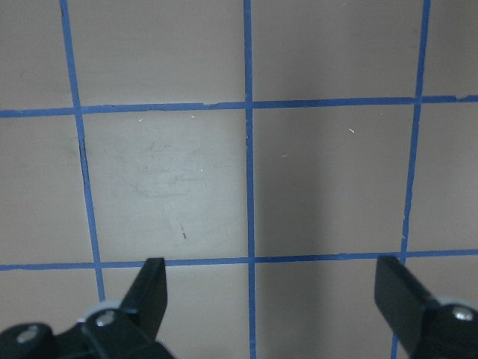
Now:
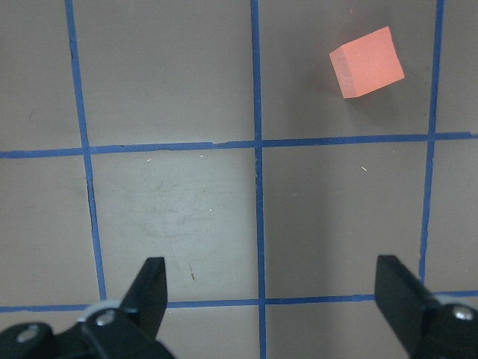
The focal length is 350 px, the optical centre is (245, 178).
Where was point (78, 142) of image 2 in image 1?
[69, 102]
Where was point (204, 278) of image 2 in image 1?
[195, 237]
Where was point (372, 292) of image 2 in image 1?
[357, 252]
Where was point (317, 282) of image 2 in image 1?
[305, 241]
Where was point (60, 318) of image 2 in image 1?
[55, 277]
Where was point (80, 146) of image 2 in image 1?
[71, 105]
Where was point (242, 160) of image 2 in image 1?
[233, 121]
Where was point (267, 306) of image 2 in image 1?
[256, 264]
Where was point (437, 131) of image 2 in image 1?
[423, 94]
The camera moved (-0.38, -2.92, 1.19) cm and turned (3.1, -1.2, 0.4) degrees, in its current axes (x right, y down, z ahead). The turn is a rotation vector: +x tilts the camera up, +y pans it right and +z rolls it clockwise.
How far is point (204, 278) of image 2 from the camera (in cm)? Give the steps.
Match in image 1: (195, 237)
Lens distortion: small
Corrected for the turn = (195, 237) rotated by (-3.1, 1.2, -0.4) degrees = (202, 257)
Disparity in y = 257 - 278 = -21 px
Pixels from centre = 257 - 178 = 79 px
Depth = (focal length * move down - pixels from centre * move ahead) / disparity = (350 * (-2.92) - 79 * 1.19) / (-21) = (-1022 - 94.01) / (-21) = -1116.01 / (-21) = 53.1 cm
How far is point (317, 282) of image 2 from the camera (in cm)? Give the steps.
Match in image 1: (305, 241)
Lens distortion: small
Corrected for the turn = (305, 241) rotated by (-3.1, 1.2, -0.4) degrees = (314, 261)
Disparity in y = 261 - 282 = -21 px
Pixels from centre = 261 - 178 = 83 px
Depth = (focal length * move down - pixels from centre * move ahead) / disparity = (350 * (-2.92) - 83 * 1.19) / (-21) = (-1022 - 98.77) / (-21) = -1120.77 / (-21) = 53.4 cm
